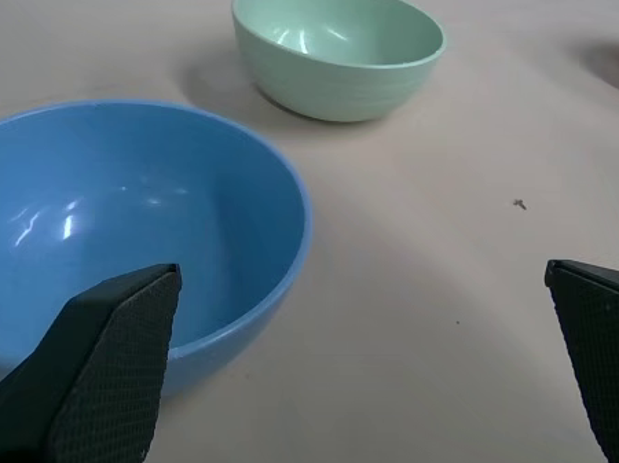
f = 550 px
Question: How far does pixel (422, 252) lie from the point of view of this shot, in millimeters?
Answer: Around 256 millimeters.

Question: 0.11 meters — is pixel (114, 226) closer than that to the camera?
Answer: No.

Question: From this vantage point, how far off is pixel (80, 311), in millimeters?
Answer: Around 74 millimeters.

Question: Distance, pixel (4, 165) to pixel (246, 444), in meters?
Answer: Around 0.141 meters.

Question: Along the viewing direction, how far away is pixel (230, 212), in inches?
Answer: Around 9.1 inches.

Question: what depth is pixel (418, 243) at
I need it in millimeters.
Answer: Around 260 millimeters.

